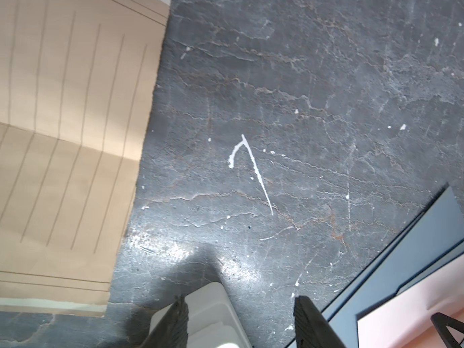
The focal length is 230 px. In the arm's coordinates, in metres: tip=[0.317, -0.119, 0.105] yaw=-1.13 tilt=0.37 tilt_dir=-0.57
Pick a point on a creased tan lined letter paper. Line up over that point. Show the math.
Creased tan lined letter paper: pixel (39, 66)
Where the gripper would land: (205, 222)
Offset right in the picture ≈ -0.086 m
Offset up in the picture ≈ 0.100 m
Picture right, in the arm's axes = (cos(yaw), sin(yaw)) = (cos(-1.13), sin(-1.13)) = (0.427, -0.904)
Picture up, in the arm's axes = (-sin(yaw), cos(yaw)) = (0.904, 0.427)
Move = offset right * picture right + offset up * picture up = -0.086 * (0.427, -0.904) + 0.100 * (0.904, 0.427) = (0.054, 0.120) m
Goal = tip + move = (0.317, -0.119) + (0.054, 0.120) = (0.371, 0.001) m
Distance to move = sqrt(0.054^2 + 0.120^2) = 0.132 m
Lined up before moving (within 0.02 m)? 0.132 >= 0.02, so no
